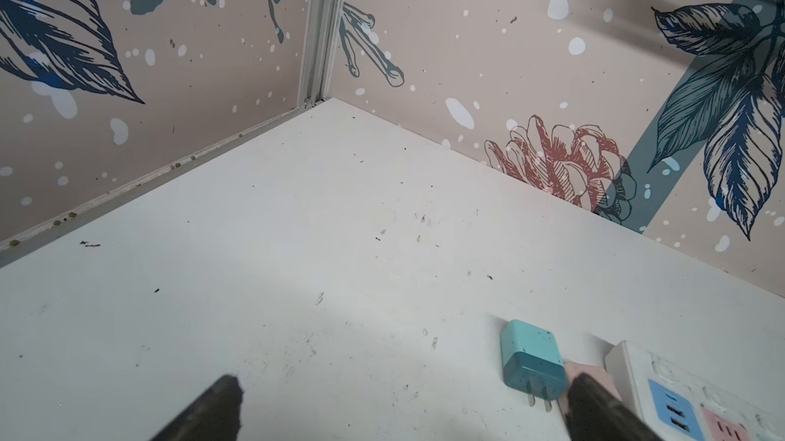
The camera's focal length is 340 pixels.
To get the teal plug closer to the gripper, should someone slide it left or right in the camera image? left
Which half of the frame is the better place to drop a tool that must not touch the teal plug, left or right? left
